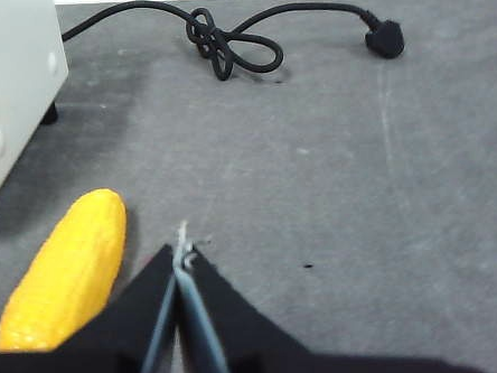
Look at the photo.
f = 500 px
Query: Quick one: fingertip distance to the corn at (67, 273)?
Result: around 0.125 meters
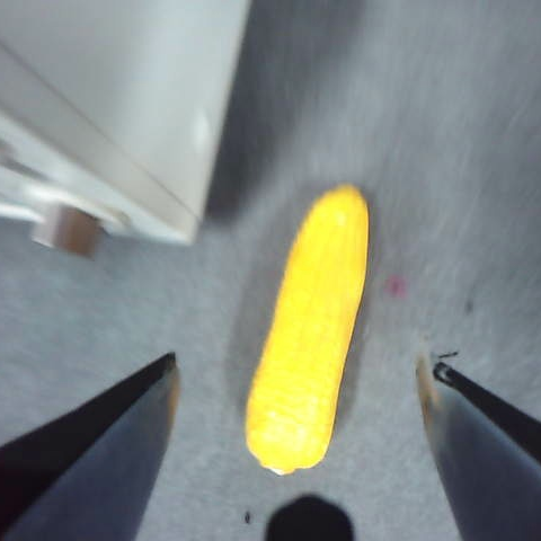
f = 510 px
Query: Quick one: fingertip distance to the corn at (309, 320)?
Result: around 0.092 meters
